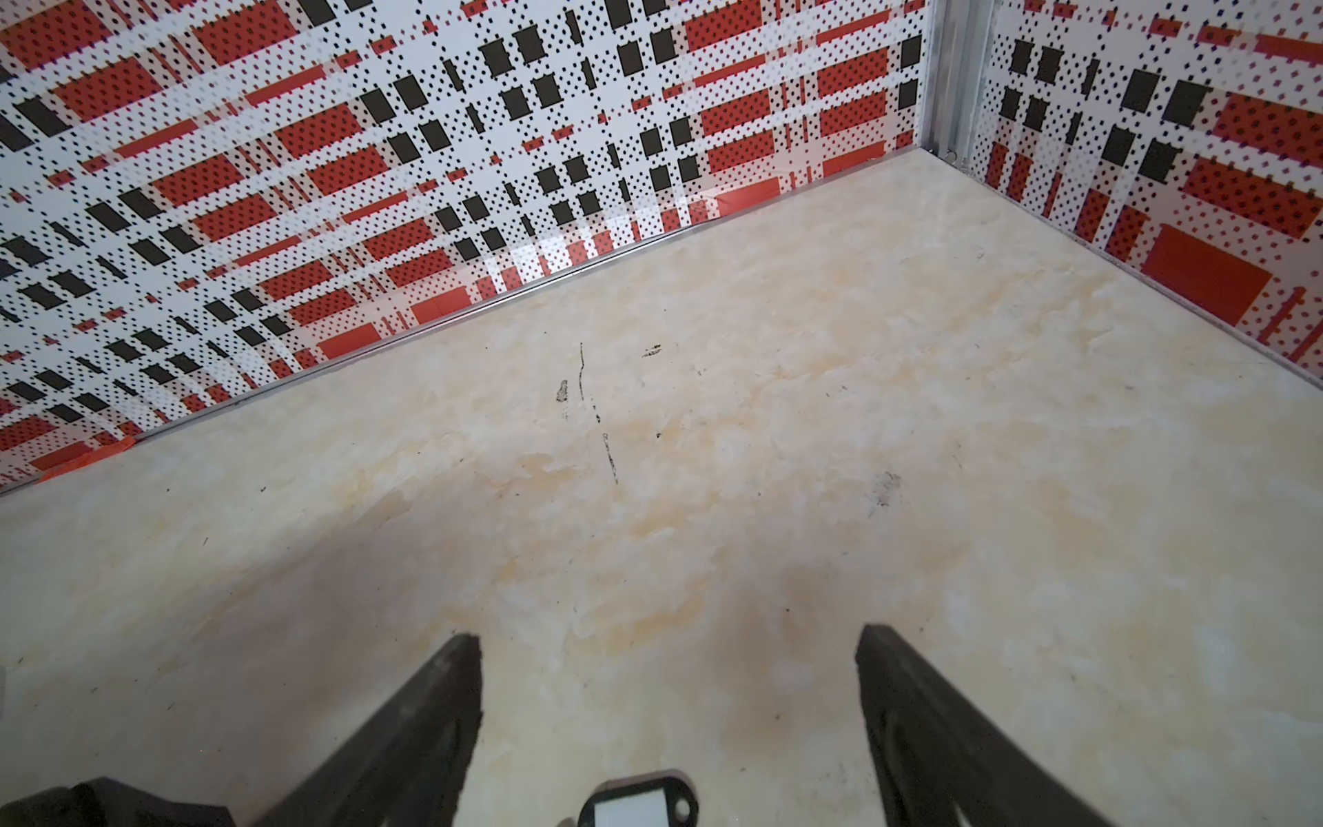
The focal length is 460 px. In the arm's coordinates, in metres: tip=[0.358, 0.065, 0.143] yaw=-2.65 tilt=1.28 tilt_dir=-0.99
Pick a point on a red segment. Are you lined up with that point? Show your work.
Red segment: at (1187, 265)
Spot straight below the gripper: (759, 785)
Offset right in the image ≈ 0.327 m
Offset up in the image ≈ 0.254 m
Image right, in the arm's axes = (cos(yaw), sin(yaw)) = (cos(-2.65), sin(-2.65)) = (-0.882, -0.472)
Image up, in the arm's axes = (-sin(yaw), cos(yaw)) = (0.472, -0.882)
Move = offset right · image right + offset up · image up = 0.327 · (-0.882, -0.472) + 0.254 · (0.472, -0.882) = (-0.169, -0.378) m
New position = tip + move = (0.358, 0.065) + (-0.169, -0.378) = (0.189, -0.313) m
Length of the move = √((-0.169)² + (-0.378)²) = 0.414 m
Lined up (within 0.02 m)? 0.414 ≥ 0.02, so no
